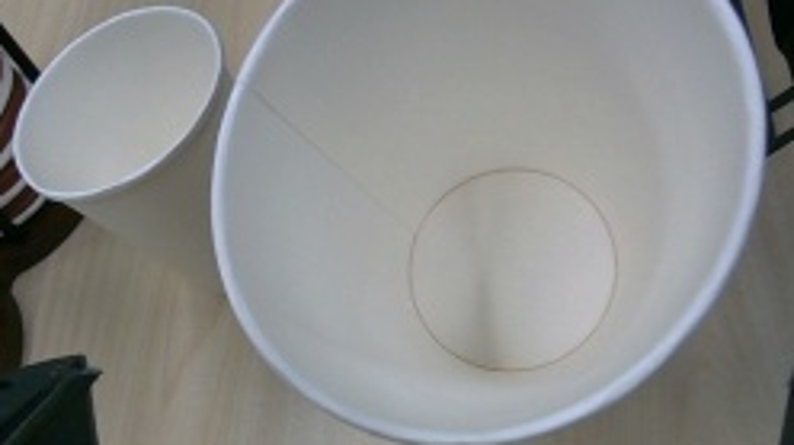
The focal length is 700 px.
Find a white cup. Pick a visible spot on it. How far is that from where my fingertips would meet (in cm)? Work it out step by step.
Where the fingertips would meet: pixel (443, 363), depth ≈ 11.2 cm
White cup: pixel (120, 120), depth ≈ 25.3 cm
Ahead = object depth − fingertip depth = 25.3 − 11.2 = 14.1 cm
Right of the fingertips ≈ -10.5 cm
Down from the fingertips ≈ -8.1 cm
Total distance = √(ahead² + right² + down²) = √(14.1² + (-10.5)² + (-8.1)²) = 19.4 cm
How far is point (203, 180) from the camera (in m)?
0.221
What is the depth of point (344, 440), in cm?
24.6
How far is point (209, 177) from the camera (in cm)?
22.2
